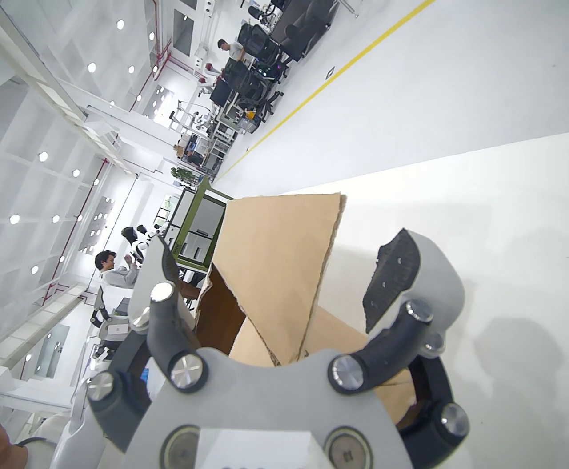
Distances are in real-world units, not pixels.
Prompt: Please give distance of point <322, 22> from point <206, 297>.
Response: 402cm

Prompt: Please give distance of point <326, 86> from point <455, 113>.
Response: 176cm

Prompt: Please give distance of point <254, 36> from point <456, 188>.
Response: 483cm

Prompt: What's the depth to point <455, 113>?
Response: 86cm

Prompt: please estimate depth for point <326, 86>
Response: 226cm

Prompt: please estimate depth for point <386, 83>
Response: 136cm

